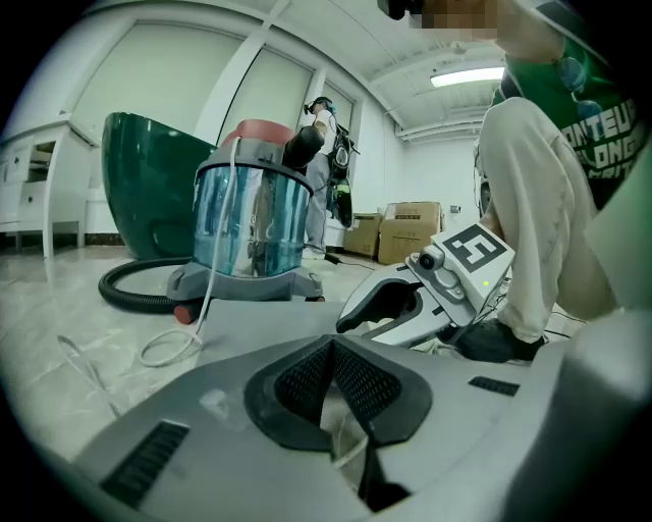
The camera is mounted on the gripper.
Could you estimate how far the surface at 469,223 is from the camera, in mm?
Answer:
144mm
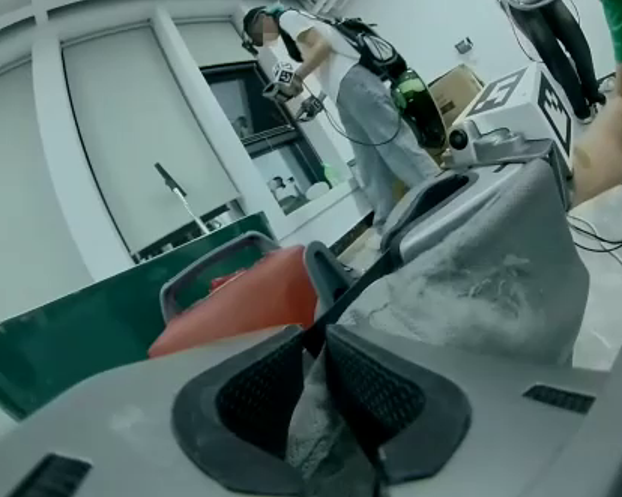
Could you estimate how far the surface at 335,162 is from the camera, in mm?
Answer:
1830mm
